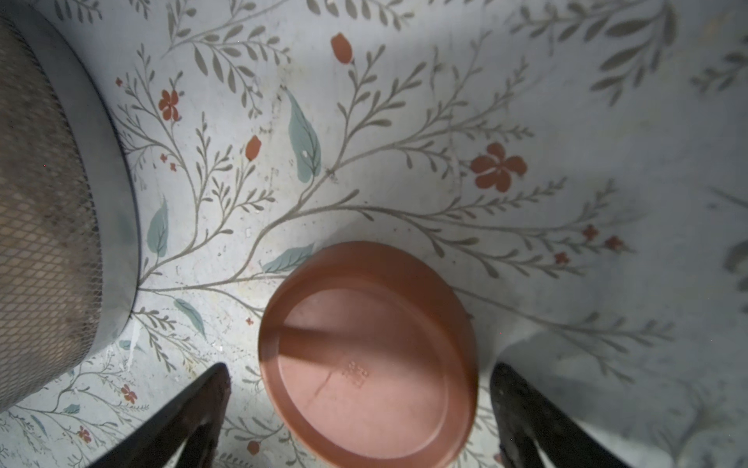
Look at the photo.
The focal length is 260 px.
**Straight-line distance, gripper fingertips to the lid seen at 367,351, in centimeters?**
1.7

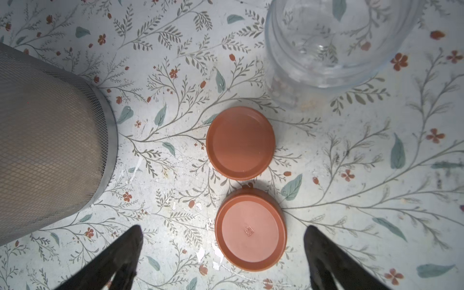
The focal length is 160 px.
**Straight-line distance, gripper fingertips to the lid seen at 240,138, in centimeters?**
11.4

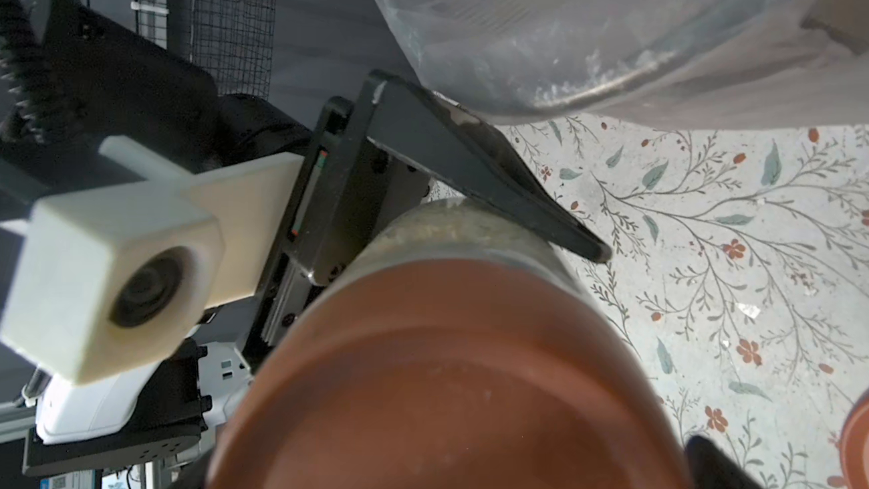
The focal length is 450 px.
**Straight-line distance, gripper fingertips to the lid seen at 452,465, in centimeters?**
3.2

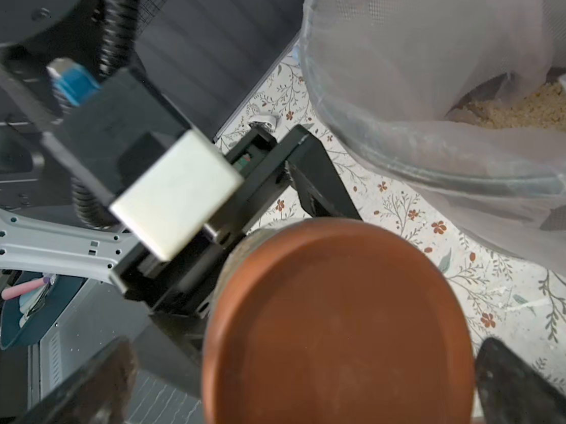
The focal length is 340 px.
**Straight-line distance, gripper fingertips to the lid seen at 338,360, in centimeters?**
1.1

